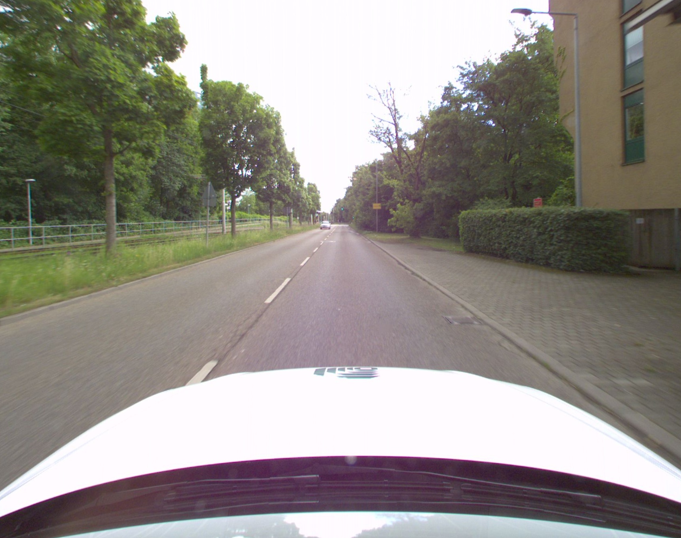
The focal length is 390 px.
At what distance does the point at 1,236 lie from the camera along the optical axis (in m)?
22.7

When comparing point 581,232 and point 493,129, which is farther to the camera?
point 493,129

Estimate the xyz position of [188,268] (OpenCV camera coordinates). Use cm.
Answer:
(-491, -6, 1264)

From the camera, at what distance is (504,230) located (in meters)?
13.7

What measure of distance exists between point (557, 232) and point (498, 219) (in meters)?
3.25

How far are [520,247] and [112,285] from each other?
1193cm

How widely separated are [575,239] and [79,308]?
11818 mm

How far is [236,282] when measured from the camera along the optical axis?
32.1 ft

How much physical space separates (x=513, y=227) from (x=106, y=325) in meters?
12.1

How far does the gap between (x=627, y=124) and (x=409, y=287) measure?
1219 cm

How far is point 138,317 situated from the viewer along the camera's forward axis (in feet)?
20.9

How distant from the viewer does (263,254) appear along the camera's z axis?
17.9m

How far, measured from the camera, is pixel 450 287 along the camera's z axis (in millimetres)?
8756

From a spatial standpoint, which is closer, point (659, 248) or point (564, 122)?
point (659, 248)

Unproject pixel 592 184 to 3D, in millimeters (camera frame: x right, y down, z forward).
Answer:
(10853, -3642, 16516)

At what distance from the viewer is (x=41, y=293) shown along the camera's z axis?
24.4 feet

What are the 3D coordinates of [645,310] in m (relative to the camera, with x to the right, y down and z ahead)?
(4.86, 0.64, 6.38)

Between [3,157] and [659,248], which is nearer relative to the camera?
[659,248]

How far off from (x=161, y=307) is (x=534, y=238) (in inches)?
424

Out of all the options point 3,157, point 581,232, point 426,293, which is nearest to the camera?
point 426,293

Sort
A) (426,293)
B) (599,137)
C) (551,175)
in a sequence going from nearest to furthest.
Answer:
(426,293), (599,137), (551,175)

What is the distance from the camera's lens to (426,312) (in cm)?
658

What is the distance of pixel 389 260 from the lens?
15135 millimetres
